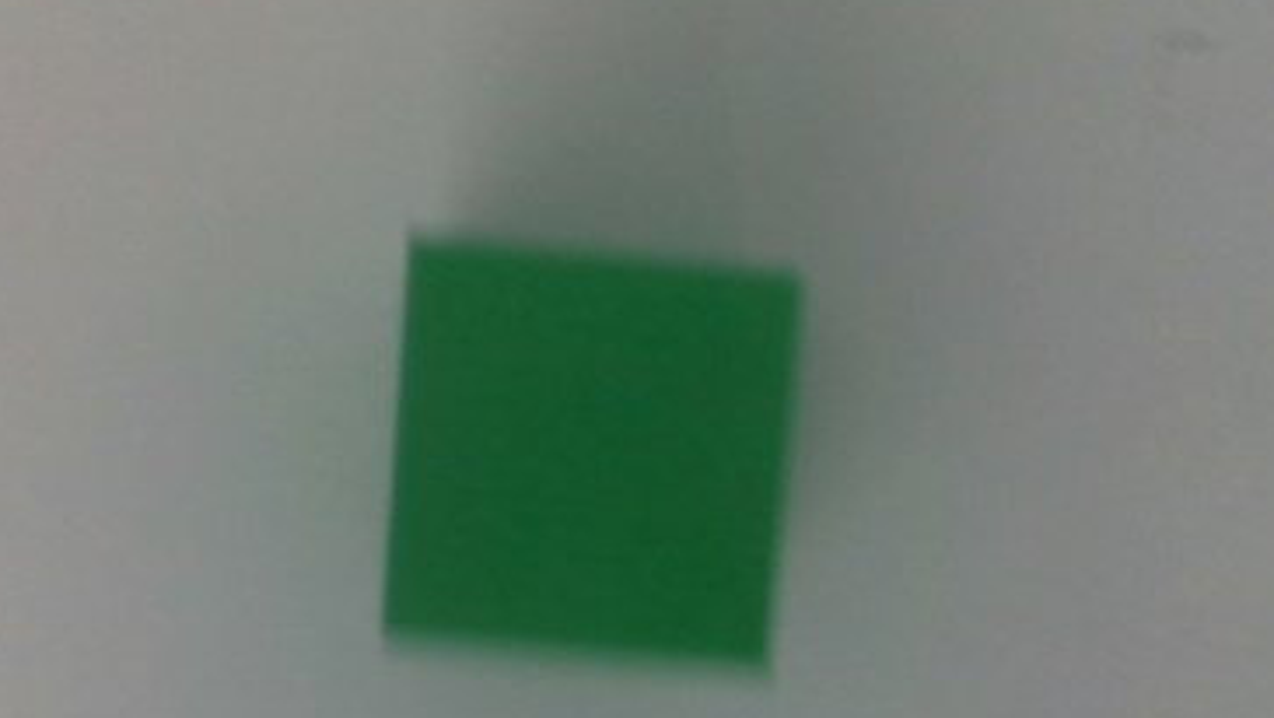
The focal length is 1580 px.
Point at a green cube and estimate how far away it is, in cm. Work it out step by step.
Position in the image: (596, 453)
Edge pixels: (574, 653), (608, 255)
Size in pixels = √((608 - 574)² + (653 - 255)²) = 399 px
Actual size ≈ 4.8 cm
Distance = focal length · actual size / size in pixels = 1580 · 4.8 / 399 = 19.0 cm
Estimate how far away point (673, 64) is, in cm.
24.8
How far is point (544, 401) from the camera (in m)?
0.191
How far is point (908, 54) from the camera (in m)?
0.249
